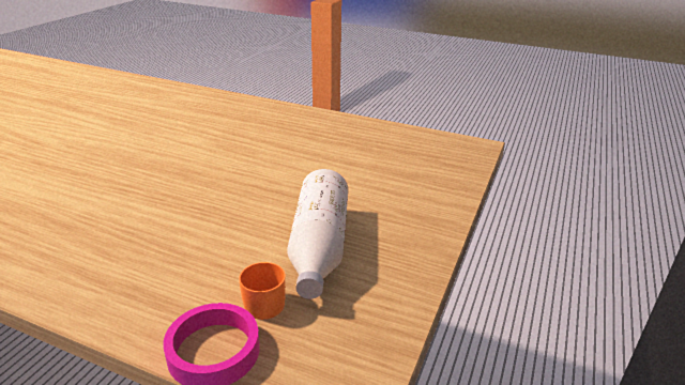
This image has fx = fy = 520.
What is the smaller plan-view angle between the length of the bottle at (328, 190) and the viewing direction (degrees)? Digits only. 3
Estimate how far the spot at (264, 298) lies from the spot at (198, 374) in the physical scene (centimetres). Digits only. 10.6
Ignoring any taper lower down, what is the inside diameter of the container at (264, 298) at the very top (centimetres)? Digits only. 4.8
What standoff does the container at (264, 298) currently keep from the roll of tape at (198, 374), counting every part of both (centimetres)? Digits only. 1.0
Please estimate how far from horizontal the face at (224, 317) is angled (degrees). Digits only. 90
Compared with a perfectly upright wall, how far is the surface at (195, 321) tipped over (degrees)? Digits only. 1
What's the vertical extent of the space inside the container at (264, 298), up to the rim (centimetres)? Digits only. 3.8
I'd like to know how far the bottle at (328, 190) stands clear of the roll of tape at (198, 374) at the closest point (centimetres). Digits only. 5.5
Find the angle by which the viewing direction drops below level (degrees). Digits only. 31
